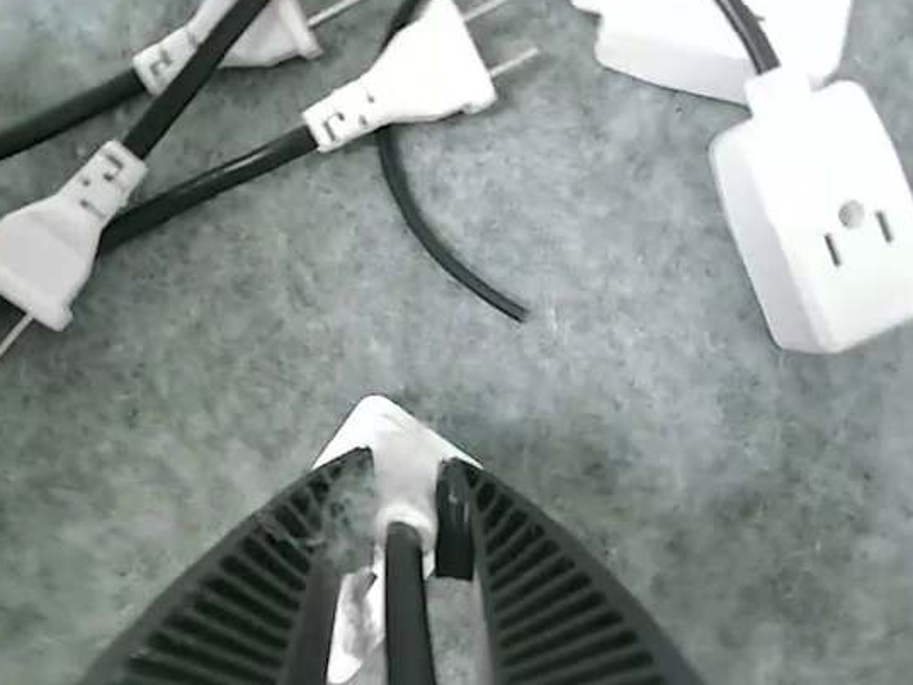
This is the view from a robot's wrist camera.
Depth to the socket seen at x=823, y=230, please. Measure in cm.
15.4 cm.
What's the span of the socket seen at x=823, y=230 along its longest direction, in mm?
57 mm.
